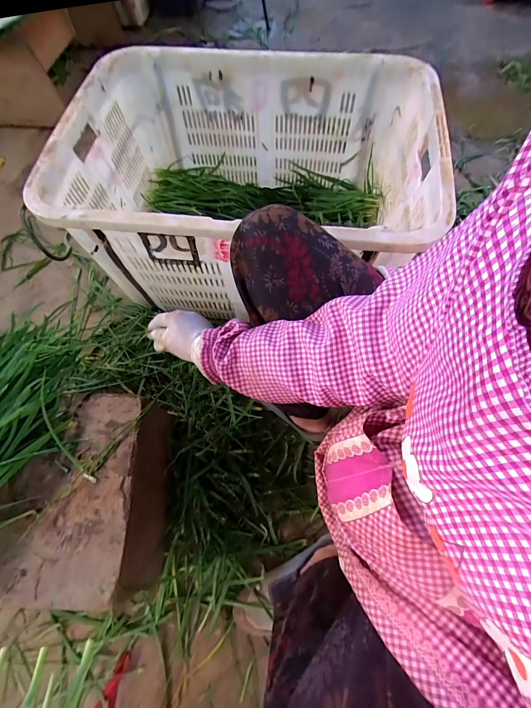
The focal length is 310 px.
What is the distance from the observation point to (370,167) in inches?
32.91

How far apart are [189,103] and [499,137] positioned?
1091 mm

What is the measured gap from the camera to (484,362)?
0.146 meters

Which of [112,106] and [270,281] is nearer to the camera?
[270,281]

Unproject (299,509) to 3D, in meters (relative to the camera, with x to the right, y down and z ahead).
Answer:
(0.069, 0.314, 0.635)

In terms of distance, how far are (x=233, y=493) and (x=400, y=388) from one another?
450 millimetres

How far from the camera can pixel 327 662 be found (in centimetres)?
28.9

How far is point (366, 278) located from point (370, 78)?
24.03 inches

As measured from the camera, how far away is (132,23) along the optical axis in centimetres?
120.8

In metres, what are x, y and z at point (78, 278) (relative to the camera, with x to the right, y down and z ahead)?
(-0.511, -0.205, 0.857)

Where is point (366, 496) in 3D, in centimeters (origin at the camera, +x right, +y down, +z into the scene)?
(9.7, 13.7, 30.1)

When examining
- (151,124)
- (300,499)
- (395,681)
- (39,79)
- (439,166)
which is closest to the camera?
(395,681)

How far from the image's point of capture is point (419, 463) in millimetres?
210

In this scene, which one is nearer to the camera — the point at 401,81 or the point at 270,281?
the point at 270,281

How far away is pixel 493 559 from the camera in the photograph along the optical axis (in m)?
0.174

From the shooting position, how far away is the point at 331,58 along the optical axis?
68.6cm

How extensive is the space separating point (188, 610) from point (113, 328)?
62.5 cm

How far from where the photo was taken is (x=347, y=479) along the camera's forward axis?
0.331 metres

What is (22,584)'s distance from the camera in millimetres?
425

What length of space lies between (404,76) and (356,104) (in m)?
0.131

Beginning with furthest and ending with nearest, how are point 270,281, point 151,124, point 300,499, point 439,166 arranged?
point 151,124
point 300,499
point 439,166
point 270,281

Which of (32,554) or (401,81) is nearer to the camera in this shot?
(32,554)

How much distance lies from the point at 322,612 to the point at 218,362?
1.130 feet
